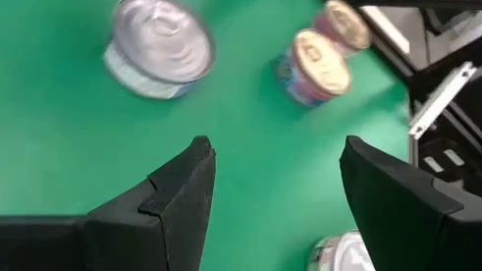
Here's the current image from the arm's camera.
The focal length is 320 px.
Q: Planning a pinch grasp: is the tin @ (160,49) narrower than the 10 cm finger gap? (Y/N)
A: Y
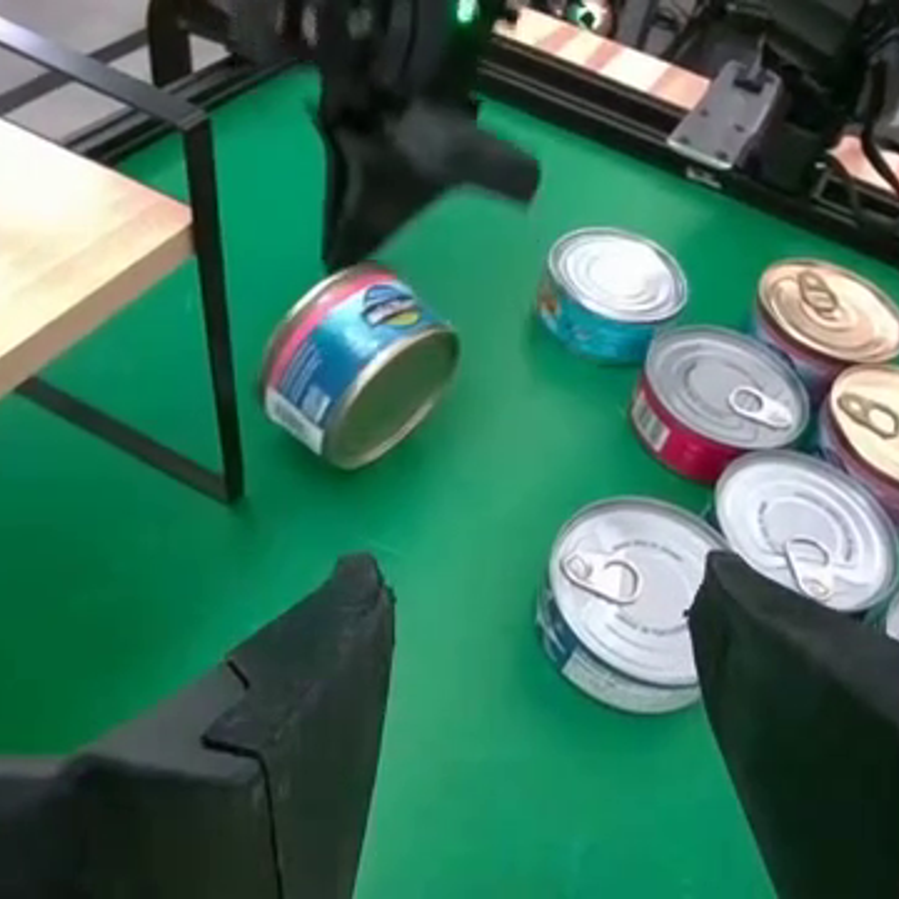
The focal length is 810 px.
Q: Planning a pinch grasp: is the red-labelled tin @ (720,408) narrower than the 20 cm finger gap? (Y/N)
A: Y
